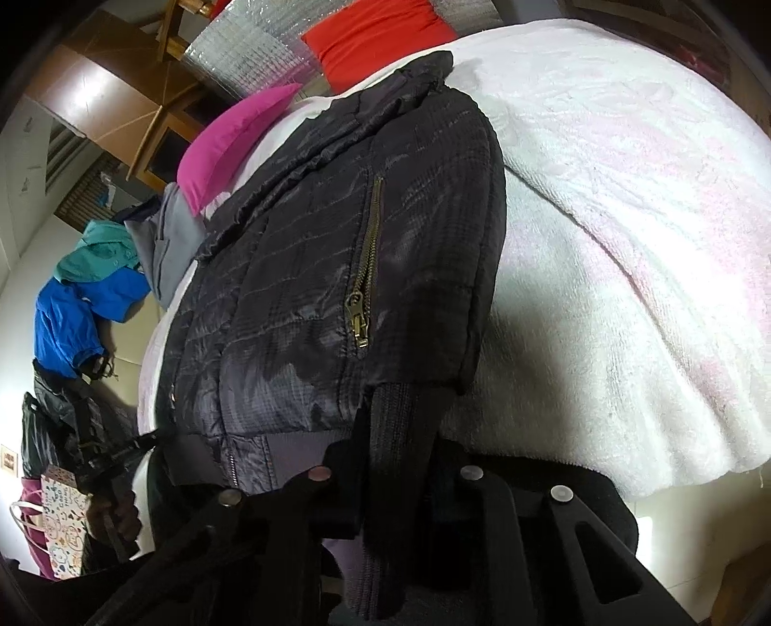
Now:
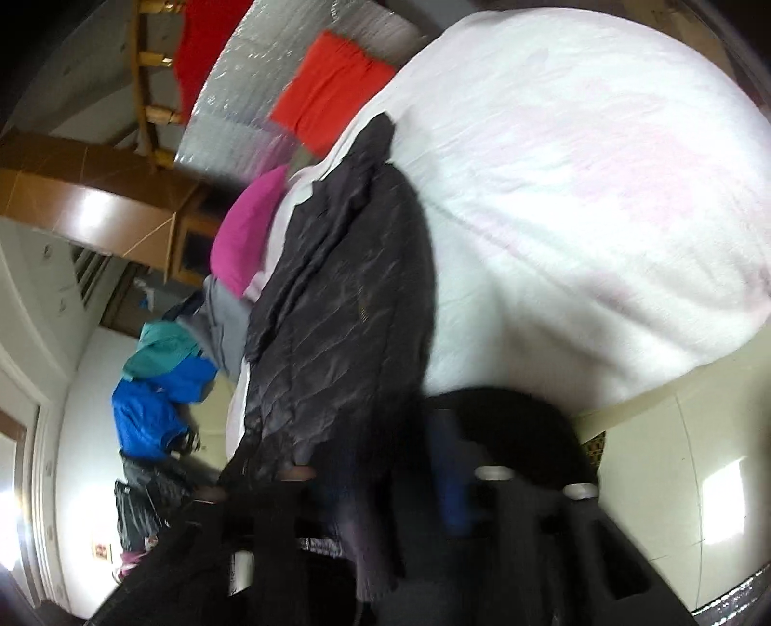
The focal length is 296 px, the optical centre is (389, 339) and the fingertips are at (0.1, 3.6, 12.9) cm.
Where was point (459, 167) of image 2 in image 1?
[559, 146]
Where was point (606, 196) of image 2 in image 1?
[736, 274]
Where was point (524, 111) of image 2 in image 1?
[646, 130]
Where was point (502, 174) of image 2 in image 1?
[623, 182]
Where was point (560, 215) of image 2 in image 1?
[690, 265]
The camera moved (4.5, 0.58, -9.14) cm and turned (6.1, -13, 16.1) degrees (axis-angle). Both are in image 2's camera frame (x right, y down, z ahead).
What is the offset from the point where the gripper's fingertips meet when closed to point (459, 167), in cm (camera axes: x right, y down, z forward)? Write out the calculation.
Same point in image 1: (559, 146)
Lens distortion: too large to triangulate
Estimated depth ≈ 22.6 cm
Right of the camera ≈ 6.2 cm
Down from the camera ≈ -15.3 cm
From the fingertips = (right, down, depth) − fingertips = (6.2, -15.3, 22.6) − (0.1, 3.6, 12.9) = (6.1, -18.9, 9.7) cm
Between the fingers? no
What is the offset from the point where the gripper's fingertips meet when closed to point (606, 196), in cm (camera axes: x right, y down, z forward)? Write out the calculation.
Same point in image 1: (736, 274)
Lens distortion: too large to triangulate
Estimated depth ≈ 12.2 cm
Right of the camera ≈ 12.6 cm
Down from the camera ≈ -8.3 cm
From the fingertips = (right, down, depth) − fingertips = (12.6, -8.3, 12.2) − (0.1, 3.6, 12.9) = (12.5, -11.9, -0.7) cm
Between the fingers? no
